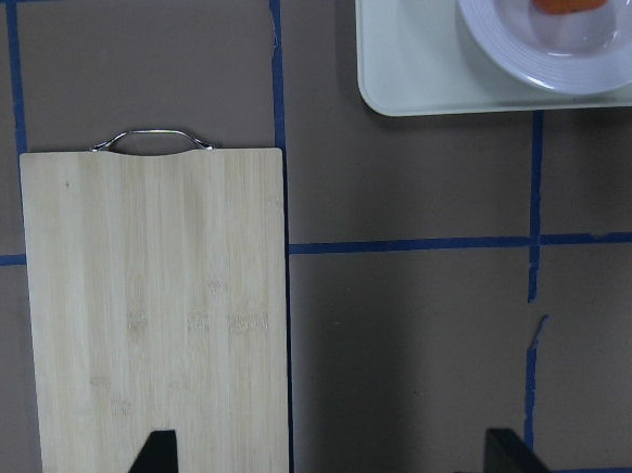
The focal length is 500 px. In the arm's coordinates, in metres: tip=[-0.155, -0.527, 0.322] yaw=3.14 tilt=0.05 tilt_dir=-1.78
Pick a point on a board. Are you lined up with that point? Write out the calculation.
Board: at (154, 315)
Going straight down, the gripper lands at: (300, 300)
Gap right in the image ≈ -0.137 m
Gap up in the image ≈ -0.009 m
Image right, in the arm's axes = (cos(yaw), sin(yaw)) = (cos(3.14), sin(3.14)) = (-1.000, 0.002)
Image up, in the arm's axes = (-sin(yaw), cos(yaw)) = (-0.002, -1.000)
Move = gap right × image right + gap up × image up = -0.137 × (-1.000, 0.002) + (-0.009) × (-0.002, -1.000) = (0.137, 0.009) m
New position = tip + move = (-0.155, -0.527) + (0.137, 0.009) = (-0.018, -0.518) m
Distance to move = √(0.137² + 0.009²) = 0.137 m
Lined up (within 0.02 m)? 0.137 ≥ 0.02, so no
